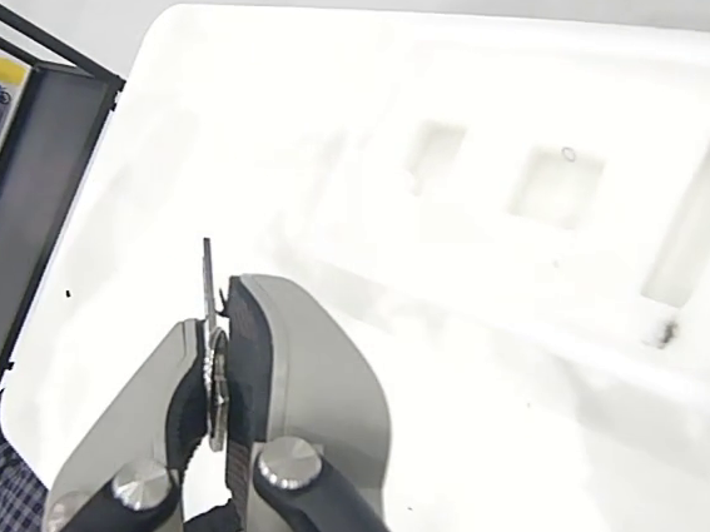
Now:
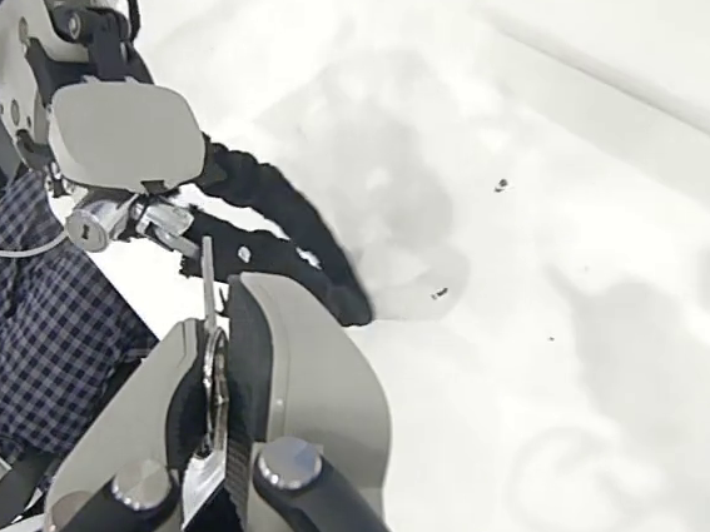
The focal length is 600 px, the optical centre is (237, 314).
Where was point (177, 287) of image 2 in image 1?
hidden
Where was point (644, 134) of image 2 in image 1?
[442, 331]
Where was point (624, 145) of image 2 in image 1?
[430, 341]
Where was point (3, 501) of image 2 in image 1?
out of view
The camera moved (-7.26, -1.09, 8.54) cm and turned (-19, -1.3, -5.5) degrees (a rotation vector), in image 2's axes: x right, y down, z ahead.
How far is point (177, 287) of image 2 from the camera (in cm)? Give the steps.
Match in image 1: hidden, so can't triangulate
Depth ~ 58.9 cm
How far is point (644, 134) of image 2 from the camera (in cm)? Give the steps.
Match in image 1: (442, 331)
Lens distortion: too large to triangulate
Depth ~ 34.5 cm
